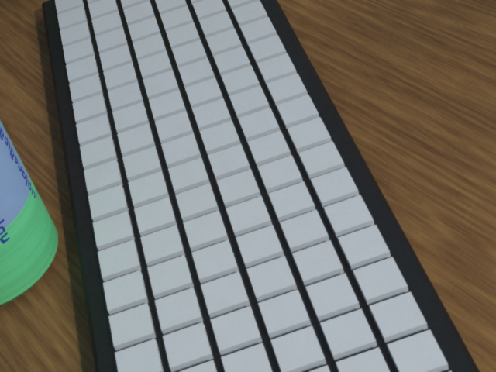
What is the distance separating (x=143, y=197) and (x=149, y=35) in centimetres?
13.3

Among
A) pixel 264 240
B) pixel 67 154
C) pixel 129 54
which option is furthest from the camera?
pixel 129 54

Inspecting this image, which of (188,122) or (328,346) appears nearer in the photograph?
(328,346)

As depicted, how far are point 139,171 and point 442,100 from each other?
14.5 cm

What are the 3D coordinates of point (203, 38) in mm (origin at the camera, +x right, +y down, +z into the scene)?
(-24, -79, 512)

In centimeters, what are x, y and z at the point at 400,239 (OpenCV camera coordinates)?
(5.9, 2.1, 37.3)

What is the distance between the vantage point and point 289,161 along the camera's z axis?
1.371 ft

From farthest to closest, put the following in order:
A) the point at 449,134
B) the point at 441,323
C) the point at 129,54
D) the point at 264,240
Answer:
the point at 129,54 > the point at 449,134 > the point at 264,240 > the point at 441,323

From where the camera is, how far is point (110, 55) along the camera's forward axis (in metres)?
0.515

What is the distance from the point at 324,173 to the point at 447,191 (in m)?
0.053

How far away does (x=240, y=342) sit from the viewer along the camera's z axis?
350 mm

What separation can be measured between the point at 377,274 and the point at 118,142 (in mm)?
161

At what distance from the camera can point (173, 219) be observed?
40.7 centimetres

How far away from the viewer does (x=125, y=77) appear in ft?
1.629

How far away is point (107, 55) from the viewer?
516 millimetres

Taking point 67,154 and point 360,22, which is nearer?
point 67,154

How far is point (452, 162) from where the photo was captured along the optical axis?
1.374ft

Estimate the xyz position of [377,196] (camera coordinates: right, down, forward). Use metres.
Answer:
(0.053, 0.004, 0.394)

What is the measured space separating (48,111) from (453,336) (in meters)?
0.275

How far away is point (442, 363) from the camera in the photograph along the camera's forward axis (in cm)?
32.3

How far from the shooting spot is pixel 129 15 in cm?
54.2

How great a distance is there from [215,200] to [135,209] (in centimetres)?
3.6

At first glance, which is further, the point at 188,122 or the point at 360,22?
the point at 360,22
